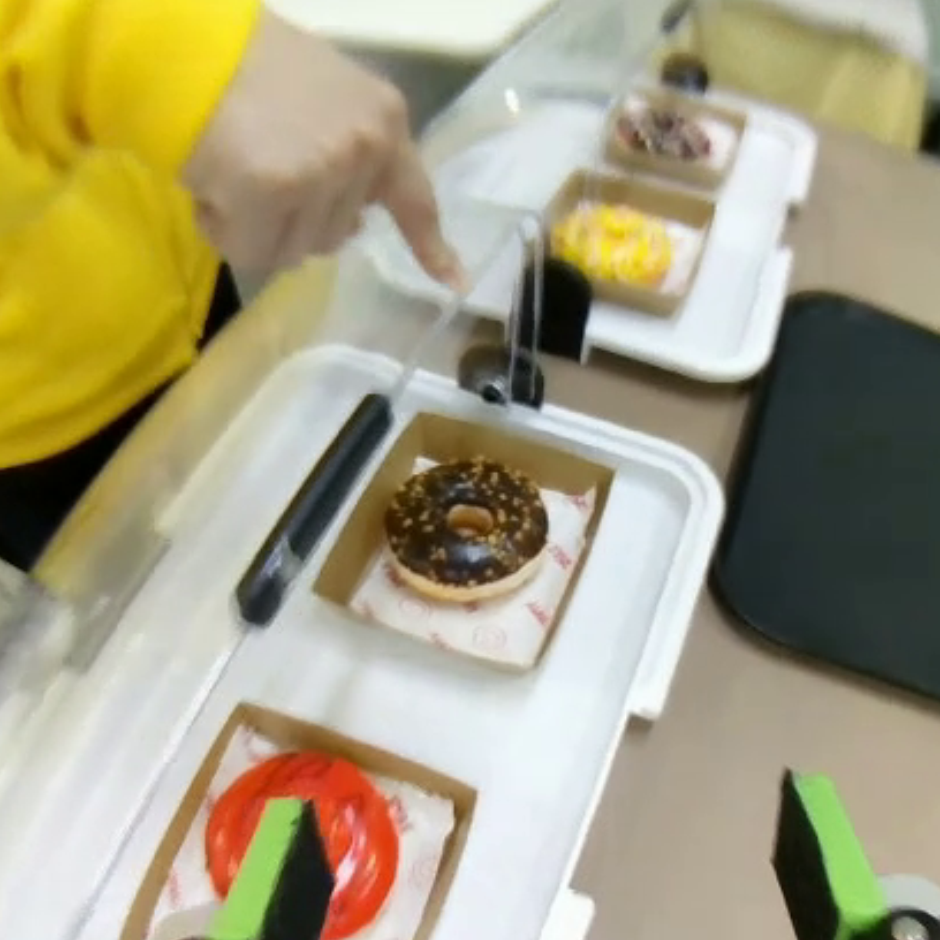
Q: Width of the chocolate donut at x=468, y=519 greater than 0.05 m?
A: Yes
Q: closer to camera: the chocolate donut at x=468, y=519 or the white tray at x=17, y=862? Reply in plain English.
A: Depth-wise, of the chocolate donut at x=468, y=519 and the white tray at x=17, y=862, the nearer is the white tray.
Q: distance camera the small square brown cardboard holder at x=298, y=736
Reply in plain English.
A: The distance between the lens and the small square brown cardboard holder at x=298, y=736 is 0.400 m.
